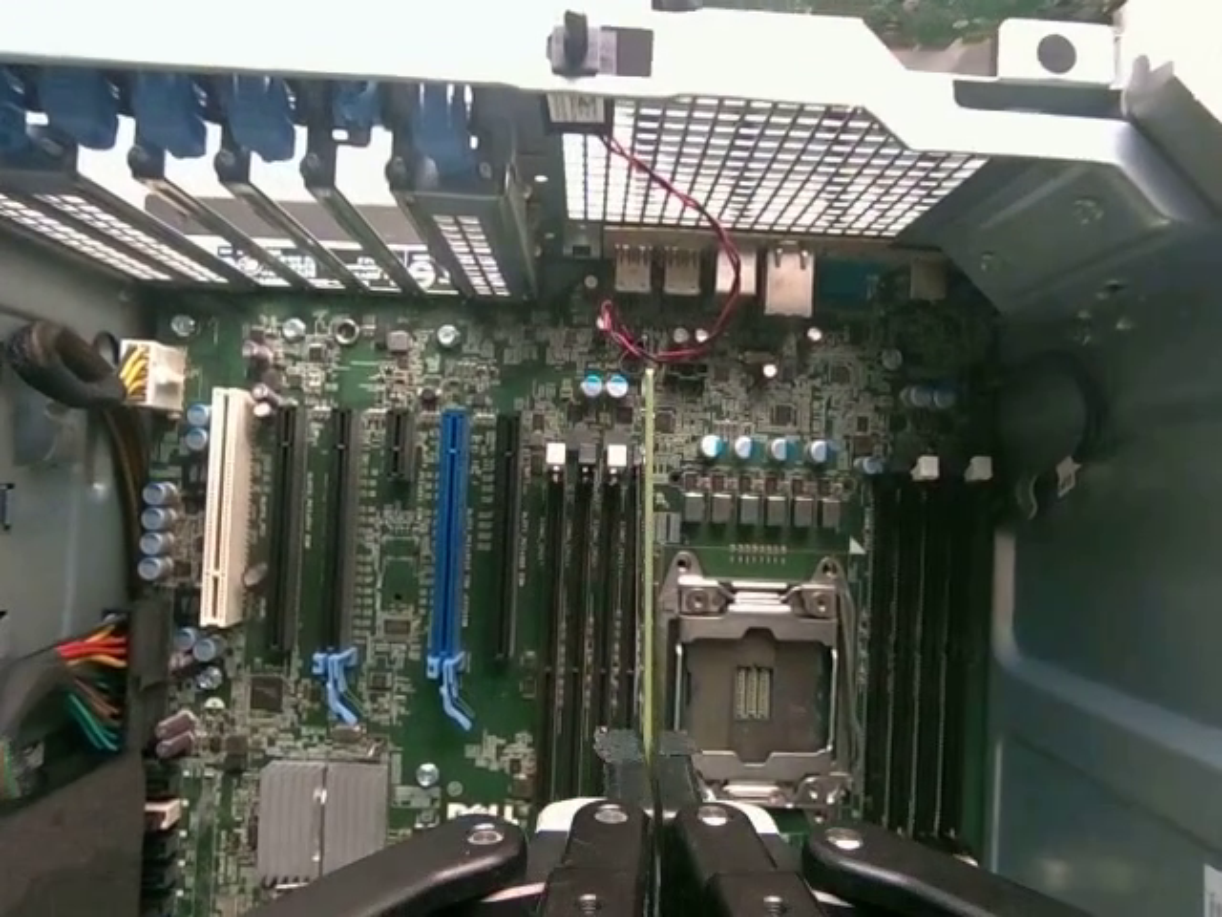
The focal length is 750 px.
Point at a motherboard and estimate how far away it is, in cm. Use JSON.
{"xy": [461, 539], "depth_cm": 28.2}
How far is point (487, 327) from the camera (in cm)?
28.9
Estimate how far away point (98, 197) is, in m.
0.194
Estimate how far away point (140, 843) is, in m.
0.254
